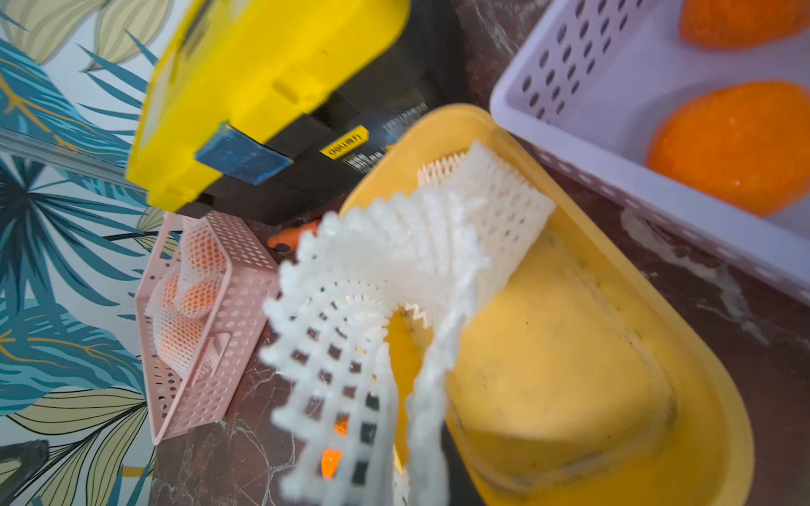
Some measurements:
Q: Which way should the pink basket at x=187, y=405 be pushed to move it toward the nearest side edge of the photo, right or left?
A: Left.
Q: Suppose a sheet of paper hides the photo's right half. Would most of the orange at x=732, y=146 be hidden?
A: Yes.
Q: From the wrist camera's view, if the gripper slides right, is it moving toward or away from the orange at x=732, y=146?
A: Toward.
